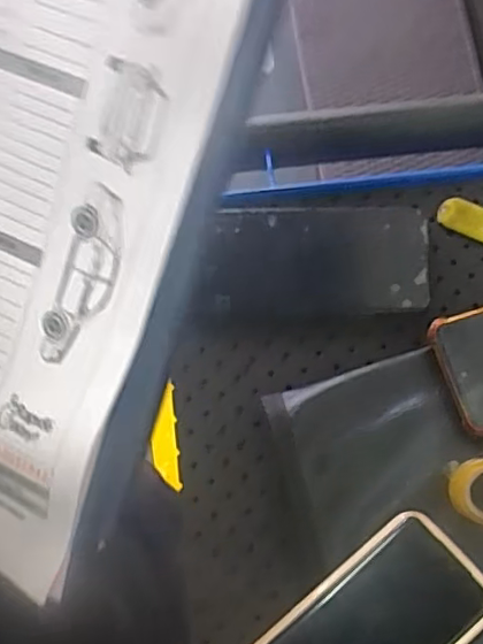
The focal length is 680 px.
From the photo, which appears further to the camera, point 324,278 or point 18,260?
point 324,278

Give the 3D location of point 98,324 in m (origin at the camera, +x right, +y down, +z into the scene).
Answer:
(-0.049, 0.003, 0.252)

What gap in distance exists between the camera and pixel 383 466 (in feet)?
1.339

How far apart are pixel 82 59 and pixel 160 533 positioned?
0.266m

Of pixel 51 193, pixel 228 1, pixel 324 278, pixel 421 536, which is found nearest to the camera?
pixel 228 1

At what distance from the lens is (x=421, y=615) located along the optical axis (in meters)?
0.358

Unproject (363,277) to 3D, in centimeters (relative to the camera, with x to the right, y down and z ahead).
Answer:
(8.3, -2.7, 46.9)

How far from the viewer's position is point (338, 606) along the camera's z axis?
14.67 inches

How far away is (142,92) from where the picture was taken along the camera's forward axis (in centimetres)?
24.9

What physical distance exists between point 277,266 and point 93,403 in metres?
0.255

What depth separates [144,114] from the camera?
25.0 cm

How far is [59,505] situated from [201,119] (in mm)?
140

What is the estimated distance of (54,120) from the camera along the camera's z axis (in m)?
0.263

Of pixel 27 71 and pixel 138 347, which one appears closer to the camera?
pixel 138 347

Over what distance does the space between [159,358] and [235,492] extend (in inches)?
8.24

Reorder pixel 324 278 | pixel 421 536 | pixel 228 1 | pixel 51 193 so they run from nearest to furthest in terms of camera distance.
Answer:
1. pixel 228 1
2. pixel 51 193
3. pixel 421 536
4. pixel 324 278

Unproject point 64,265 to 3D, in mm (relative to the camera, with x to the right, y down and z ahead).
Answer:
(-60, -17, 260)

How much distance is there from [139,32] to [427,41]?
114.5 centimetres

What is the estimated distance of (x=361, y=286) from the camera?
46.6 centimetres

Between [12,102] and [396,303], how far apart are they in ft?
0.874

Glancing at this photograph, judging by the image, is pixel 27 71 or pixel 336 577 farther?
pixel 336 577

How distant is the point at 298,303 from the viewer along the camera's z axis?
1.548 ft

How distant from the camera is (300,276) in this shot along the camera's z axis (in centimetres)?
47.7
